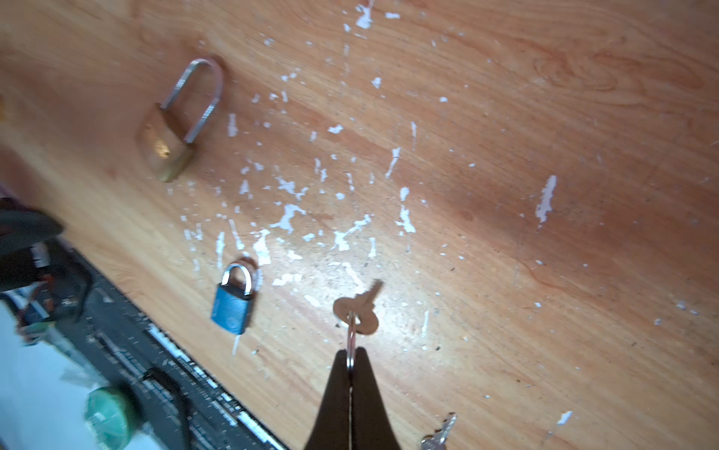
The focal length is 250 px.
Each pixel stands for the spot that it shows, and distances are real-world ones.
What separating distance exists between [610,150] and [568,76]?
1.94 inches

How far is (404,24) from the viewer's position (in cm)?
18.0

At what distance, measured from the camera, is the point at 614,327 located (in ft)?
0.52

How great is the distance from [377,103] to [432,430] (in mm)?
244

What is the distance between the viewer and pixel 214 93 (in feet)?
0.77

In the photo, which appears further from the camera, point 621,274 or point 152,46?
point 152,46

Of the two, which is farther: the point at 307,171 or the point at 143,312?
the point at 143,312

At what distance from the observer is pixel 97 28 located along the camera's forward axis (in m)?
0.28

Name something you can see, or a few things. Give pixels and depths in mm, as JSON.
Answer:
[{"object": "brass key", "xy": [356, 308], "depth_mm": 211}, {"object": "brass padlock", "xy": [167, 143], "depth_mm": 239}]

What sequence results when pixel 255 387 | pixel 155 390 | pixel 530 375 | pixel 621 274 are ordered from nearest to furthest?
1. pixel 621 274
2. pixel 530 375
3. pixel 255 387
4. pixel 155 390

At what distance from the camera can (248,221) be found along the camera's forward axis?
0.24m

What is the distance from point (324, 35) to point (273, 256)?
0.18 m

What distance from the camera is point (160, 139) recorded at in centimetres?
24.0

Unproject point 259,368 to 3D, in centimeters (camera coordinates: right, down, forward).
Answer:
(-9.0, 13.9, 24.8)

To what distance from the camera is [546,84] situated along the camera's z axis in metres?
0.16

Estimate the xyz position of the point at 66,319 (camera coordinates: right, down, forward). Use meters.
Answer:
(-0.381, 0.129, 0.337)

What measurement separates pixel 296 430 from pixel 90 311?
0.31 meters

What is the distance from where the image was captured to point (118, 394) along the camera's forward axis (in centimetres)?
30.2
